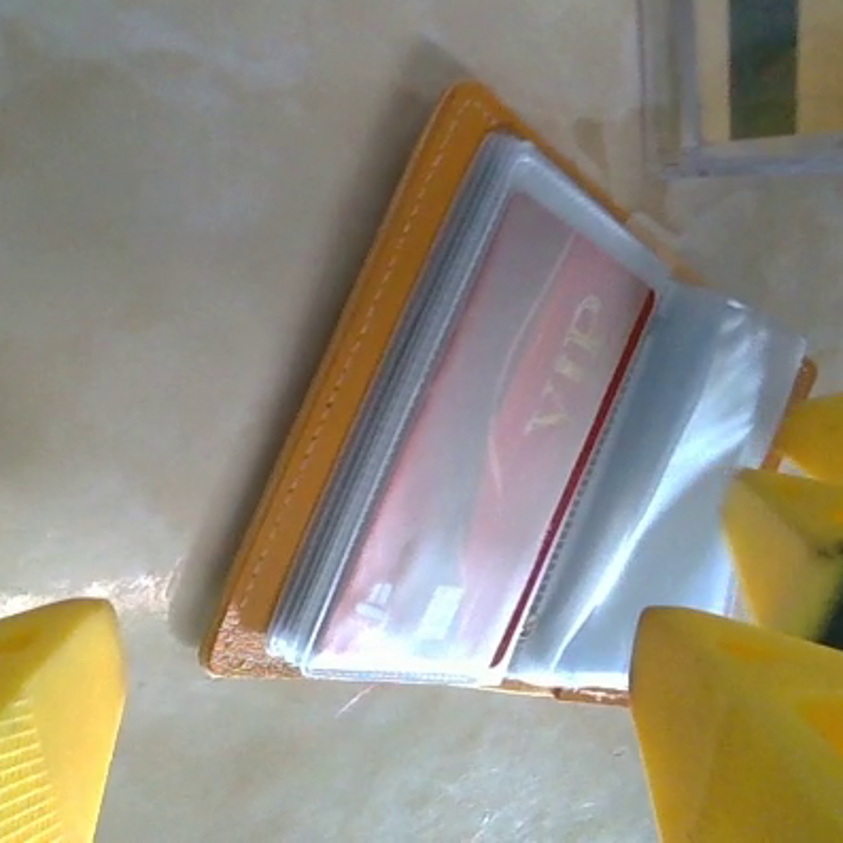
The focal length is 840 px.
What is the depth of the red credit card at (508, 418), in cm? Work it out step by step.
Actual size ≈ 8.6 cm
Edge pixels: (403, 667), (584, 239)
Apparent size = √((584 − 403)² + (667 − 239)²) = 465 px
Distance from the camera = focal length × actual size ÷ apparent size = 840 × 8.6 ÷ 465 = 15.5 cm
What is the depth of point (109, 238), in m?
0.114
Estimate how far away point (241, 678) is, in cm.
14.5
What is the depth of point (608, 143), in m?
0.171
